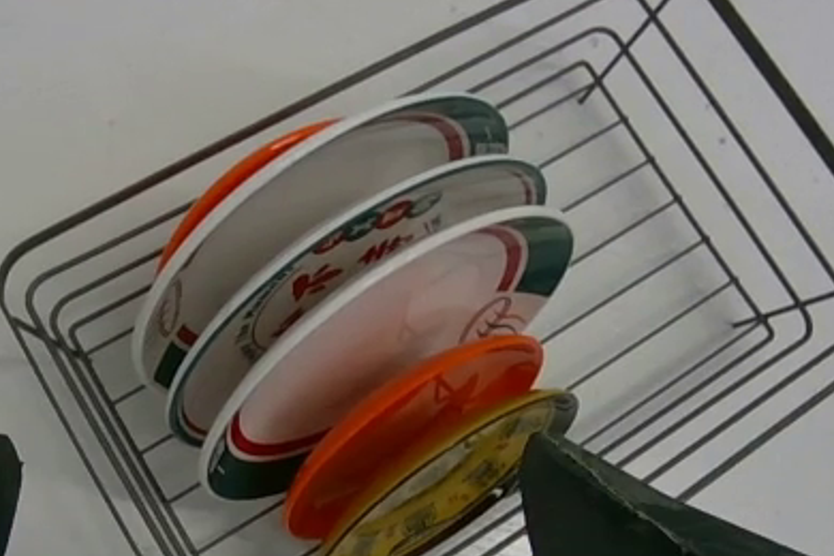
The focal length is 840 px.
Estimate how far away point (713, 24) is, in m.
0.56
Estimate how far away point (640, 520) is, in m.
0.10
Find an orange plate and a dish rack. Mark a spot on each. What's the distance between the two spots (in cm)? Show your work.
Orange plate: pixel (477, 375), depth ~ 37.3 cm
Dish rack: pixel (740, 283), depth ~ 51.3 cm
Difference across the image ~ 20.1 cm
Depth difference = 51.3 - 37.3 = 14.0 cm
Straight-line distance = sqrt(difference across the image**2 + depth difference**2) = sqrt(20.1**2 + 14.0**2) = 24.5 cm
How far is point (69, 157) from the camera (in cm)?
48.0
